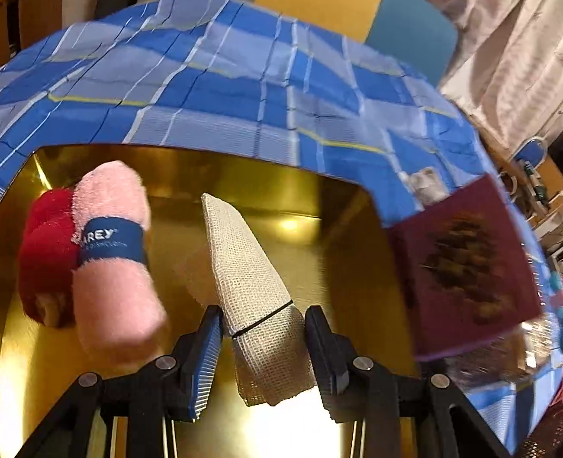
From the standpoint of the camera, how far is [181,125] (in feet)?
0.826

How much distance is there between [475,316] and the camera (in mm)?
119

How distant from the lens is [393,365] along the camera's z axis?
0.473ft

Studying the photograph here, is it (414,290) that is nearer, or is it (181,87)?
(414,290)

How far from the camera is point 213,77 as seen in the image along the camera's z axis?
0.333m

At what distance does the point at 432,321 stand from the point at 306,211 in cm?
13.5

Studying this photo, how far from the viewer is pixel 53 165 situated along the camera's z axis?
0.147 meters

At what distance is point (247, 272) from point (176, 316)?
0.073 meters

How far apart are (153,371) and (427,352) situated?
0.153 m

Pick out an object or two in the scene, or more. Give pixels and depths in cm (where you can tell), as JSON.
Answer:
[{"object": "maroon box", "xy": [464, 268], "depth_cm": 13.6}, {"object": "red towel roll", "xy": [42, 259], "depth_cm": 10.6}, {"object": "beige mesh cloth roll", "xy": [243, 268]}, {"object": "gold tray", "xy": [313, 216], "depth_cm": 23.3}, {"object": "pink towel roll", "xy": [114, 268], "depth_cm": 11.8}]

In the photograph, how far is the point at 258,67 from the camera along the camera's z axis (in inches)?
16.28

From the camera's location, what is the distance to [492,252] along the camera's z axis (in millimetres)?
123

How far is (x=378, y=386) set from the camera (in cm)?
6.3

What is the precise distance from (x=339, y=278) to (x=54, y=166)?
250 mm

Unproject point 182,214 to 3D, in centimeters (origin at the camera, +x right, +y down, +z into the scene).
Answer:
(-7.6, -1.2, 19.6)

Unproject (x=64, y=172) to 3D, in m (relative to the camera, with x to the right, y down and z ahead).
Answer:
(-0.169, -0.048, 0.155)

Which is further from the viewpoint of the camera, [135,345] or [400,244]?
[400,244]

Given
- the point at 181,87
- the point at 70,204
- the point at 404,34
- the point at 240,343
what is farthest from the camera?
the point at 404,34
